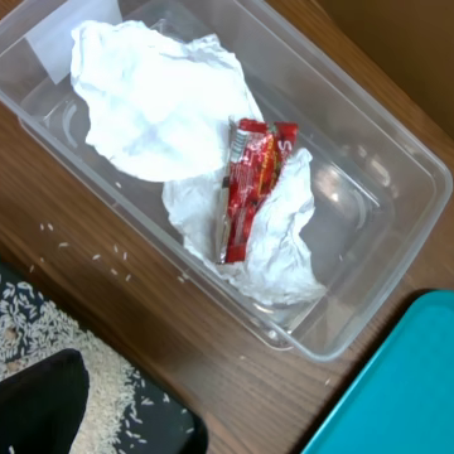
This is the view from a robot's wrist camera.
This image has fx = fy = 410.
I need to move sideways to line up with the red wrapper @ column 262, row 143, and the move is 2.0 cm left.
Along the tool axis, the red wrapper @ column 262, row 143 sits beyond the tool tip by 29.0 cm.
